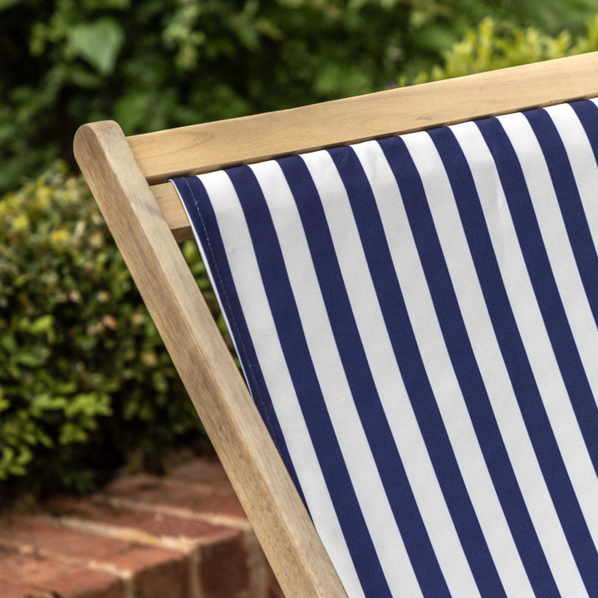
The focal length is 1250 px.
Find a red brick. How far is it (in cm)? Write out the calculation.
Position in the image: (140, 522)
Edge pixels: (44, 505), (240, 536)
Size in the image = √((240 − 44)² + (536 − 505)²) = 198 px
Physical size ≈ 20.0 cm
Depth = focal length × physical size ÷ size in the image = 1250 × 20.0 ÷ 198 = 126.3 cm
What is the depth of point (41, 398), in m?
1.23
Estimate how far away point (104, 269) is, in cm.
131.5
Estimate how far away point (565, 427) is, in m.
0.85
